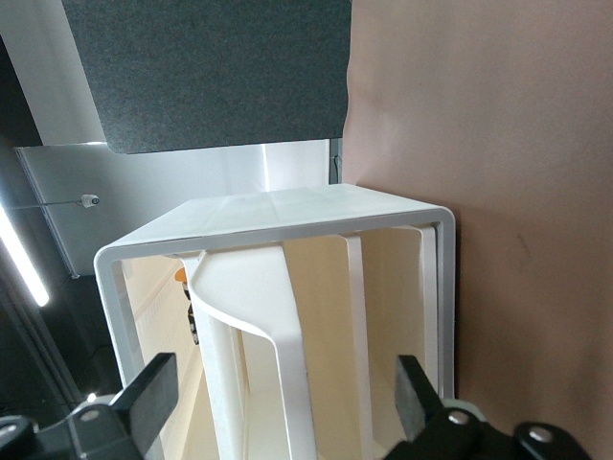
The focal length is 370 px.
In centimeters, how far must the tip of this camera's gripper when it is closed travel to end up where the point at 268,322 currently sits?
5.8

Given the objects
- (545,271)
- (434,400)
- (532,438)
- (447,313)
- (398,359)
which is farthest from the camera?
(447,313)

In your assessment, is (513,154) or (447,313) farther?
(447,313)

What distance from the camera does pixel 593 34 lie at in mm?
178

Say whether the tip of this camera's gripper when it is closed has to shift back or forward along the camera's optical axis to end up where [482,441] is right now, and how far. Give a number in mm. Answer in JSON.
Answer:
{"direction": "back", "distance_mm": 65}

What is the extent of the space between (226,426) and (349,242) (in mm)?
209

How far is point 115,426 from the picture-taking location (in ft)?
0.33

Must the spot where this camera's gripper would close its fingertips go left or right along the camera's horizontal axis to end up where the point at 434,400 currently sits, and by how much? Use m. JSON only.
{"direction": "right", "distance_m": 0.050}

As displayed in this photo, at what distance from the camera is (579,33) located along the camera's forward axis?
7.30 inches

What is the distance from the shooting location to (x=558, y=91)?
0.20 metres

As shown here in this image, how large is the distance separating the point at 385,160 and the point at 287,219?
0.732ft

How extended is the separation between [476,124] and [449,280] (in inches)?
5.17

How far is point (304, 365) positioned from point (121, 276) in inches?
7.00

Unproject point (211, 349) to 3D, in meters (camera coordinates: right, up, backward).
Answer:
(-0.085, -0.099, -0.320)

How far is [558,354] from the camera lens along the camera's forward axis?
218mm

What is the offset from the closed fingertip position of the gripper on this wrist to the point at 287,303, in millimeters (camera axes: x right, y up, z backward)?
(-3, 18, -72)

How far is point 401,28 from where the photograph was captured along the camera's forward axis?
39.9cm

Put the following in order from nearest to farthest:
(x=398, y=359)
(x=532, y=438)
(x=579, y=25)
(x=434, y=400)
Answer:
(x=532, y=438), (x=434, y=400), (x=398, y=359), (x=579, y=25)

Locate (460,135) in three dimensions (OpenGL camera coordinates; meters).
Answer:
(0.124, 0.081, -0.305)

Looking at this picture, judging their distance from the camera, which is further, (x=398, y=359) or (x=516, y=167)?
(x=516, y=167)

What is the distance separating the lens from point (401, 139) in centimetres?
43.0

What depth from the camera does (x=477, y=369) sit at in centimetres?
31.0

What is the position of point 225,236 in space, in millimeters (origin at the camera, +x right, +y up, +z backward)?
(-65, -2, -288)

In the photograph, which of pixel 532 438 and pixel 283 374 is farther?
pixel 283 374

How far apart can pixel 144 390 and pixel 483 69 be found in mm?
286

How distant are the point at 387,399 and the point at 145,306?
0.910 feet

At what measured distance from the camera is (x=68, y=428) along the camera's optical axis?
0.10 m
